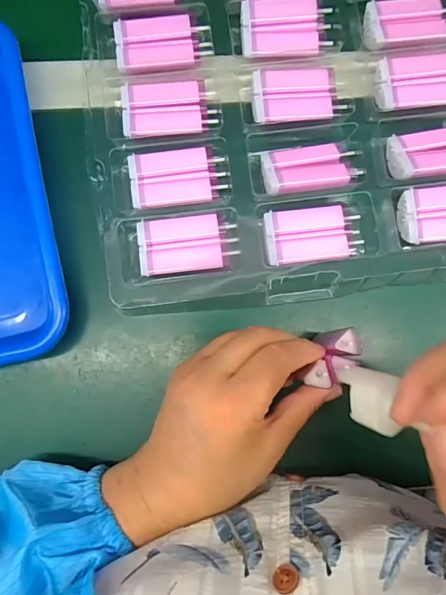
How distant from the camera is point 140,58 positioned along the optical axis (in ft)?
1.025

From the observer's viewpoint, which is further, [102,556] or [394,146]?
[394,146]

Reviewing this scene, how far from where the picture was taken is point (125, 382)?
30.0cm

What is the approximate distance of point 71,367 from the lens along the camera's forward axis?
0.988 ft

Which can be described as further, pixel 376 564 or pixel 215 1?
pixel 215 1

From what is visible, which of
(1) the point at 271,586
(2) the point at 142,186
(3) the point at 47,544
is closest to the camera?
(1) the point at 271,586

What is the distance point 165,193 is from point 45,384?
0.538 feet

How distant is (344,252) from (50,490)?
0.818ft

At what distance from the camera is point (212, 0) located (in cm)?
31.3

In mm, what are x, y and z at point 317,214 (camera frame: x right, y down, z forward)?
(69, -60, 302)

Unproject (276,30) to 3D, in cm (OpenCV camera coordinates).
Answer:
(4.1, -20.4, 31.8)

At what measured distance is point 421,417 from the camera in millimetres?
173

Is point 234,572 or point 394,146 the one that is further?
point 394,146

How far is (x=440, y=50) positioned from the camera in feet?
1.048

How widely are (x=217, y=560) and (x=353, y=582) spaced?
0.062 metres

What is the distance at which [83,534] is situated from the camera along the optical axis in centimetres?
22.5

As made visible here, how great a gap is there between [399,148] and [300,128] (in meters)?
0.075

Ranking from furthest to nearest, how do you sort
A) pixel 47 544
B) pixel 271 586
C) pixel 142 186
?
1. pixel 142 186
2. pixel 47 544
3. pixel 271 586

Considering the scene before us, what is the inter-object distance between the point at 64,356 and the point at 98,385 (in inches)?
1.29

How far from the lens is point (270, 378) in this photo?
0.218 meters

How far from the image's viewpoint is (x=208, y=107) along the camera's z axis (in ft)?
1.029

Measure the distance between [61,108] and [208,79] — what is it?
0.116 meters

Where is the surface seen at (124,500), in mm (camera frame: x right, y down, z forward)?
(-57, 117, 240)
